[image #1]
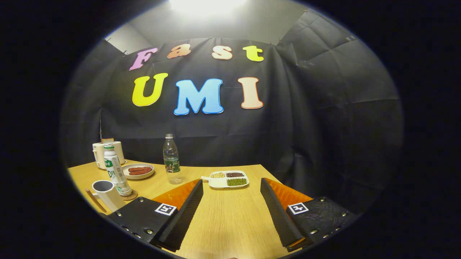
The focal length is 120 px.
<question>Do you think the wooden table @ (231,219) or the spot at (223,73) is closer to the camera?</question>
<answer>wooden table @ (231,219)</answer>
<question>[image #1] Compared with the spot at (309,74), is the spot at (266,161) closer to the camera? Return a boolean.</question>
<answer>False</answer>
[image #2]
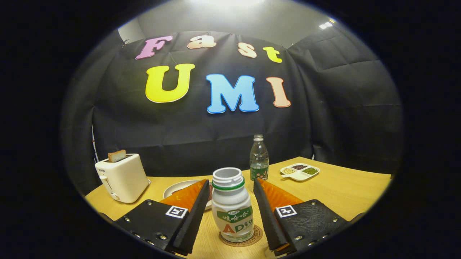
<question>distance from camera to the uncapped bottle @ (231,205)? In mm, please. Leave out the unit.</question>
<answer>103</answer>
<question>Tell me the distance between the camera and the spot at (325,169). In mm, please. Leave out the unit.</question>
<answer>355</answer>
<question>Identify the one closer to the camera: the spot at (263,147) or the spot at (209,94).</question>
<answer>spot at (263,147)</answer>
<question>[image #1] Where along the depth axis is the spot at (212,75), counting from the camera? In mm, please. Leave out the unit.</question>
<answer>757</answer>
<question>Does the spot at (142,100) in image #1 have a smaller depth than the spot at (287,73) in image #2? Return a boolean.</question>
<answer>True</answer>
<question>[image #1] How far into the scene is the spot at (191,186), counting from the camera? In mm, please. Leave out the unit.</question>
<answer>122</answer>
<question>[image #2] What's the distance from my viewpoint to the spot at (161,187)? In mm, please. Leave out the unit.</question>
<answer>310</answer>
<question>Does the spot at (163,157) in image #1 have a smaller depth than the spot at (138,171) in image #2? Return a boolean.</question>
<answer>False</answer>
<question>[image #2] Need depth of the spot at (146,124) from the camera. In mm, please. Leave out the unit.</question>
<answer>503</answer>
